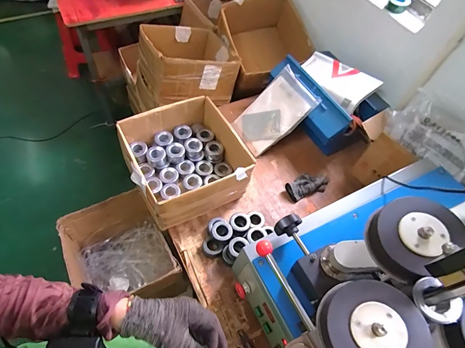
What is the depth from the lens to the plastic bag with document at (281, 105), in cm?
105.9
